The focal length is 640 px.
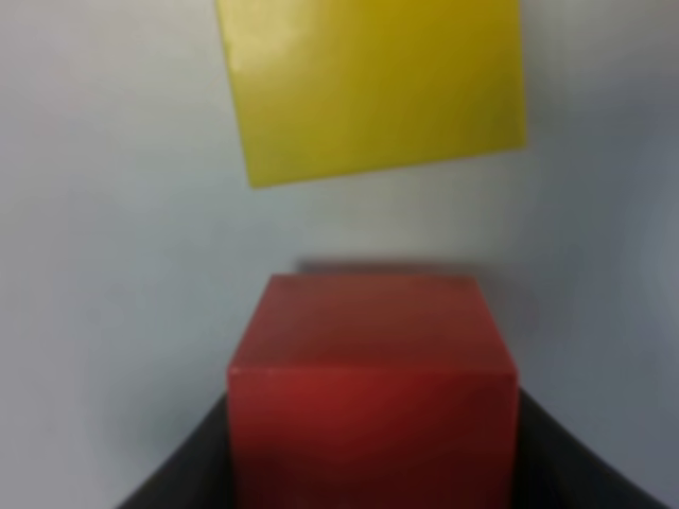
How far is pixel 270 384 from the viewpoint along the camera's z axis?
0.339 ft

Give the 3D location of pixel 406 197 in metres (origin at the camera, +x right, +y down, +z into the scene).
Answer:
(0.013, -0.012, 0.131)

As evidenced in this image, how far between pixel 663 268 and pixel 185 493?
0.336 ft

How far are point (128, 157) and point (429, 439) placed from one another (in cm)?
8.0

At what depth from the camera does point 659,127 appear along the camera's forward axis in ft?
0.412

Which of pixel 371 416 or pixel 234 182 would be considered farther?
pixel 234 182

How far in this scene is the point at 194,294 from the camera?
0.140 metres

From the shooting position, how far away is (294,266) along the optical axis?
0.137m

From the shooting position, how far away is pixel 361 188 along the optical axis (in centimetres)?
13.1

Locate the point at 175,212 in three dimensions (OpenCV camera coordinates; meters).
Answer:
(-0.034, -0.009, 0.134)

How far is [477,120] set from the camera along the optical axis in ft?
0.321

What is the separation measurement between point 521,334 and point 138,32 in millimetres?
99

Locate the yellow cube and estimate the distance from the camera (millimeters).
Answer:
(371, 85), 97 millimeters

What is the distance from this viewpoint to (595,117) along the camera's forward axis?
125mm

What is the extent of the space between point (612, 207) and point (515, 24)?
0.172 feet

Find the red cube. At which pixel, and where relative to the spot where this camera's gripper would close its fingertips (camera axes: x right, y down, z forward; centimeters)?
(371, 381), offset (0.2, -1.0, -1.8)

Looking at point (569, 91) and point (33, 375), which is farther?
point (33, 375)

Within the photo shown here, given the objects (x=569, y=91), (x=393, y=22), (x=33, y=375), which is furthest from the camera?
(x=33, y=375)

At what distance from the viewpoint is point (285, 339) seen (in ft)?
0.360
